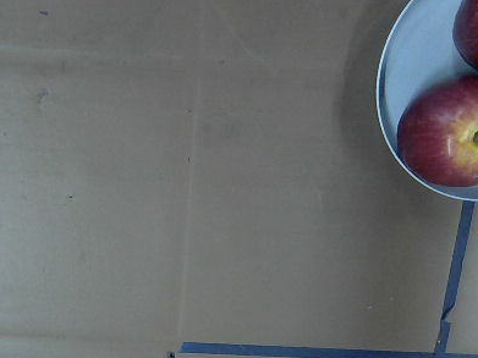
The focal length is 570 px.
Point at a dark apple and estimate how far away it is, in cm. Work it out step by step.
Position in the image: (462, 128)
Opposite edges: (460, 77), (460, 186)
Apparent span = 186 - 77 = 109 px
Real span ≈ 7.6 cm
Depth = focal length × real span / apparent span = 570 × 7.6 / 109 = 39.7 cm
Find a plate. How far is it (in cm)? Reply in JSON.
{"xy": [421, 56], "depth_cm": 43.0}
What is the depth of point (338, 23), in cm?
43.1
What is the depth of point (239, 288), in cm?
48.4
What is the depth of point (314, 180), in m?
0.461
